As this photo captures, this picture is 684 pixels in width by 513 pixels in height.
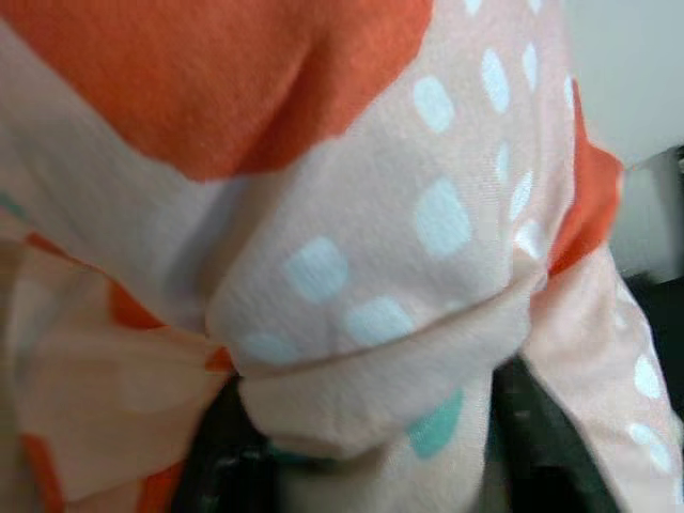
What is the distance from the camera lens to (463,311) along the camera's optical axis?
0.210 ft

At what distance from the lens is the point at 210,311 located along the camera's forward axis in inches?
2.43

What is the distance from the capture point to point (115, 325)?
10.9 centimetres

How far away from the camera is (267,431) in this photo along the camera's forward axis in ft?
0.212

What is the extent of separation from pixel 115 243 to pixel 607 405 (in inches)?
4.66

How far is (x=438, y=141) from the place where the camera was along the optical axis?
5.9 cm

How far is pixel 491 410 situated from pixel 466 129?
4.6 centimetres

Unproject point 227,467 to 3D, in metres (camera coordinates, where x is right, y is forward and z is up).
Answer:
(-0.018, 0.064, -0.031)

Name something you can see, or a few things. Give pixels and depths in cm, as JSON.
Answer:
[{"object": "pillow", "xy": [374, 353], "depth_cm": 6.0}]

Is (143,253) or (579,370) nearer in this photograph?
(143,253)

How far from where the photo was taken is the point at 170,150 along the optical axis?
5.6 centimetres

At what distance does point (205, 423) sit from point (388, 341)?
3.3 cm

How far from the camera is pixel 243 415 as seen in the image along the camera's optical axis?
0.221ft

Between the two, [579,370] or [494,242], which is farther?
[579,370]

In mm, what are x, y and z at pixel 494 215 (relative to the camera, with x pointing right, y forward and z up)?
(22, 65, 6)

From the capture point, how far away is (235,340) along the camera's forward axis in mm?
60
